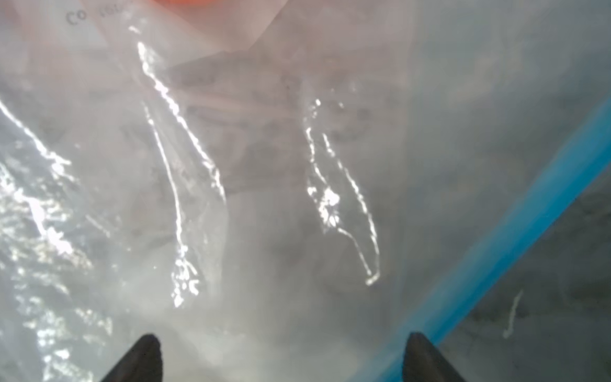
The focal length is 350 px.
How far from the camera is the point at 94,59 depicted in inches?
6.30

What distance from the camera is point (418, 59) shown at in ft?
0.495

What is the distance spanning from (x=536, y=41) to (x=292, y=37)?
0.338ft

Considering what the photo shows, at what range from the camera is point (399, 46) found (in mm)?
151

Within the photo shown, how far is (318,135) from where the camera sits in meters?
0.153

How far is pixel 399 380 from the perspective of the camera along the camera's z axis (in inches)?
5.88

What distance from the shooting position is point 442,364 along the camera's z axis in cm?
8.6

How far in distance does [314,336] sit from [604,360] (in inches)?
4.21

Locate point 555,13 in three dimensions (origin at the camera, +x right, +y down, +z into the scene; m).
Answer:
(0.105, -0.070, 0.149)

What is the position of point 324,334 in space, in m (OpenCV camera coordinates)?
(0.007, 0.054, 0.151)

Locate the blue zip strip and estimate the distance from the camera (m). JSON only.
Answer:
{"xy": [547, 188], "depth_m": 0.148}

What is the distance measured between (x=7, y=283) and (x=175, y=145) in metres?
0.100

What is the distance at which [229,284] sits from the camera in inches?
6.07

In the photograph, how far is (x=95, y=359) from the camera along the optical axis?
157 millimetres

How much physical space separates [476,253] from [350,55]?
0.302 feet
